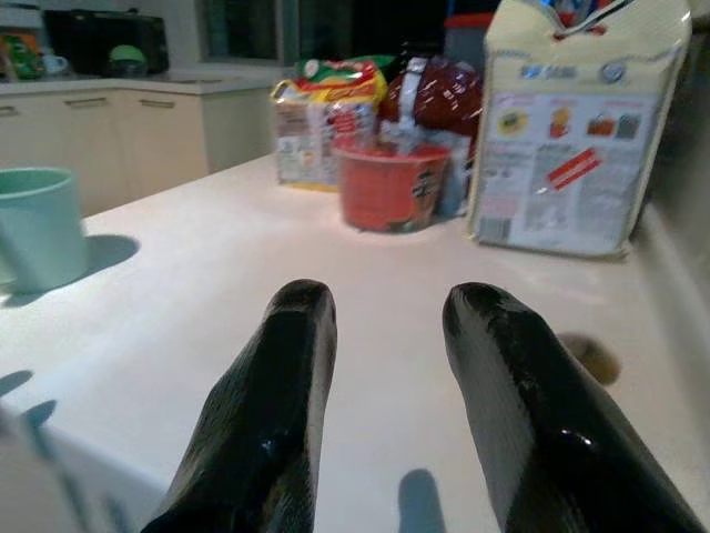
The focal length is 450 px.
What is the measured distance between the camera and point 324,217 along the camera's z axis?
518 mm

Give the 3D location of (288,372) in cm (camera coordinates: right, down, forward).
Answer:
(-0.9, 1.6, 6.5)

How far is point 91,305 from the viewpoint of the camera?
333 mm

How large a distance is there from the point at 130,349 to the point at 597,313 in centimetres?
33.3

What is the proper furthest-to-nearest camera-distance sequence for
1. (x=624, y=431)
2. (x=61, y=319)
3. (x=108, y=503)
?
(x=61, y=319)
(x=108, y=503)
(x=624, y=431)

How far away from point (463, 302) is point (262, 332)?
0.043 meters

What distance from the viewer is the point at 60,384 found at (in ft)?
0.841

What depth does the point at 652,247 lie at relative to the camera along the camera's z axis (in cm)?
39.5

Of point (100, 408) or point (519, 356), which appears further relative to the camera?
point (100, 408)

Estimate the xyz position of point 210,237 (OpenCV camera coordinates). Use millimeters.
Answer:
(-146, -25, 457)

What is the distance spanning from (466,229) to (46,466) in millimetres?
409

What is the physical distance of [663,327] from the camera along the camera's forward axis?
314 millimetres

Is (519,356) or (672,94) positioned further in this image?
(672,94)

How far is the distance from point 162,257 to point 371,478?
0.294 meters

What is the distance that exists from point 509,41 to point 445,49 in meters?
0.199

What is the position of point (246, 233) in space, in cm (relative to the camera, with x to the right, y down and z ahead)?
(-11.2, -2.9, 46.9)

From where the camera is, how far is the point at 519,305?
8.4cm

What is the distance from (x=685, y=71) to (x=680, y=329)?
226mm

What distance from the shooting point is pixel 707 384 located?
24.2 centimetres

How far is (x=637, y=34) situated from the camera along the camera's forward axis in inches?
14.32

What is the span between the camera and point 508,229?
429 mm

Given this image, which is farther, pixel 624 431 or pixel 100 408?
pixel 100 408

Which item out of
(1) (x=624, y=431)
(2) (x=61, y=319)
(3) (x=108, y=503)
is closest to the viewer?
(1) (x=624, y=431)
